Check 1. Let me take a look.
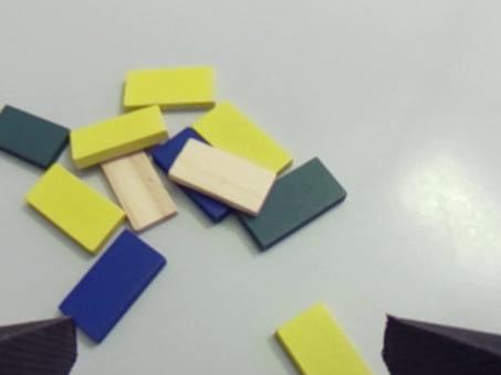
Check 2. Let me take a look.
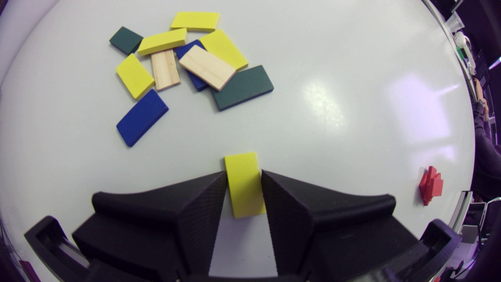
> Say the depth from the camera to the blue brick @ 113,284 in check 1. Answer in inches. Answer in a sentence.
The blue brick @ 113,284 in check 1 has a depth from the camera of 7.2 inches.
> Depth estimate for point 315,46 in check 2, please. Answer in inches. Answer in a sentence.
The image puts point 315,46 in check 2 at a depth of 5.5 inches.
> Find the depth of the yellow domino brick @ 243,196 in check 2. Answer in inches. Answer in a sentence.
The yellow domino brick @ 243,196 in check 2 has a depth from the camera of 4.6 inches.
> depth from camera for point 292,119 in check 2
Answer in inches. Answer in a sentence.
The camera sees point 292,119 in check 2 at a depth of 4.9 inches.
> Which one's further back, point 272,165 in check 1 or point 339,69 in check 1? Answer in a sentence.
In terms of distance to the camera, between point 272,165 in check 1 and point 339,69 in check 1 the larger belongs to point 339,69 in check 1.
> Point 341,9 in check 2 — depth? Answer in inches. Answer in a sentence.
Point 341,9 in check 2 appears at a camera distance of 6.2 inches.
